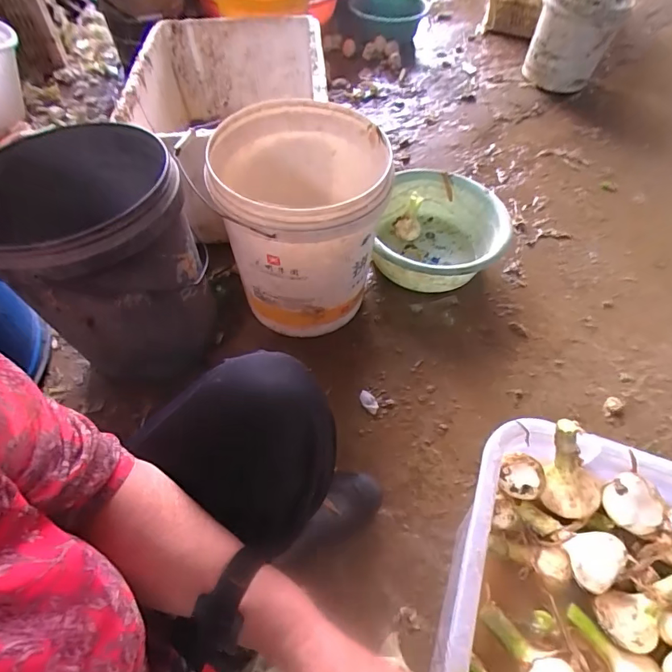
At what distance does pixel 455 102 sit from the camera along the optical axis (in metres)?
1.511

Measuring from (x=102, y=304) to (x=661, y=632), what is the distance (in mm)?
767

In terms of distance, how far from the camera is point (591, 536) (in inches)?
17.87

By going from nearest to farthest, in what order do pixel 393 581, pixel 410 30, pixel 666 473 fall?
pixel 666 473
pixel 393 581
pixel 410 30

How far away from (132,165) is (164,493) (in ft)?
1.969

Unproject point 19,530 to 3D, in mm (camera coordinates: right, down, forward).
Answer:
(-170, 104, 235)

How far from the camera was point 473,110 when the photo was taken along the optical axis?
147.8cm

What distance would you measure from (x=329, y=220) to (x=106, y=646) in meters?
0.544

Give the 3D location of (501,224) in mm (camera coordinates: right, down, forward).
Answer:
(389, -263, 1034)

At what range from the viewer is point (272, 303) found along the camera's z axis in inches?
34.02

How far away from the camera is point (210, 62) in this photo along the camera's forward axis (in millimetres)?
1291

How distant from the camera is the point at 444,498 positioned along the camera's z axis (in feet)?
2.495

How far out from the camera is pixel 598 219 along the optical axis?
3.907ft

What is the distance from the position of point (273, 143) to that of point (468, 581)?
0.780 meters

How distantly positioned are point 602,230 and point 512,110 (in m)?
0.607

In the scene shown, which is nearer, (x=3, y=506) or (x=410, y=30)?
(x=3, y=506)

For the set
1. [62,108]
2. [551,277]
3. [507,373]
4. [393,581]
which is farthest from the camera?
[62,108]

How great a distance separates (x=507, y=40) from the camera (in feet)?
5.944

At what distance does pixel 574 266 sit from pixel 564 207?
24.6cm

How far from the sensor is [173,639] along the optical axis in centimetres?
34.3

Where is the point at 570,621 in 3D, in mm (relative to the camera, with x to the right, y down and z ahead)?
(234, 285, 437)

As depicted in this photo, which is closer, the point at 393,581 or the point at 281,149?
the point at 393,581

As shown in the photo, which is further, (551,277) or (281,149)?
(551,277)
